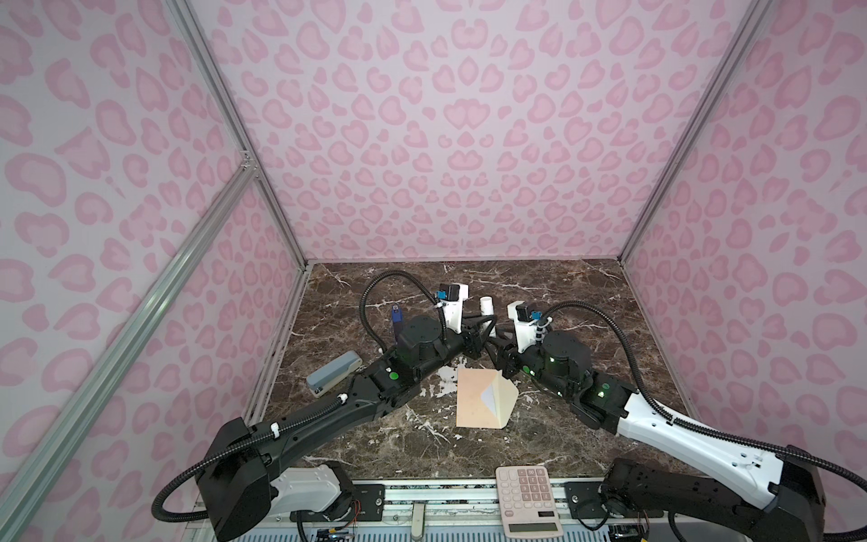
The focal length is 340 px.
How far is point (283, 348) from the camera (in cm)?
102.7
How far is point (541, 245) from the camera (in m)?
1.232
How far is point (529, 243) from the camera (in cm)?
122.2
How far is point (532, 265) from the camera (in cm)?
121.7
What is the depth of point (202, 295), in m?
0.794
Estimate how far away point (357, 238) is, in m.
1.197
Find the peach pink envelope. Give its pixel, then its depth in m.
(485, 400), 0.902 m
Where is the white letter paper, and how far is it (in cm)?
(487, 395), 90.2 cm
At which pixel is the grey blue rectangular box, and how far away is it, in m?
(319, 381), 0.877 m
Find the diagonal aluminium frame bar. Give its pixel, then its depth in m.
(183, 266), 0.681 m
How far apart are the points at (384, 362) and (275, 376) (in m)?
0.538
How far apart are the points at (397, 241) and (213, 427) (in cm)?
86.3
